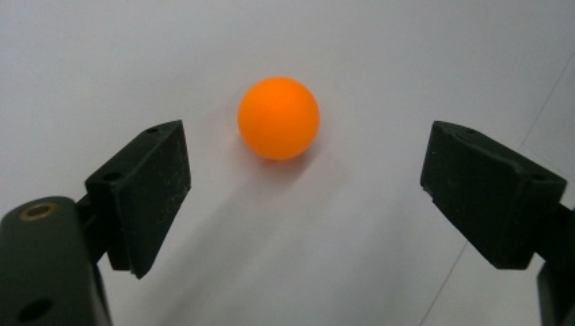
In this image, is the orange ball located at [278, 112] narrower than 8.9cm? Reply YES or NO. YES
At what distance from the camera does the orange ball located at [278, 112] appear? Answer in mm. roughly 131mm
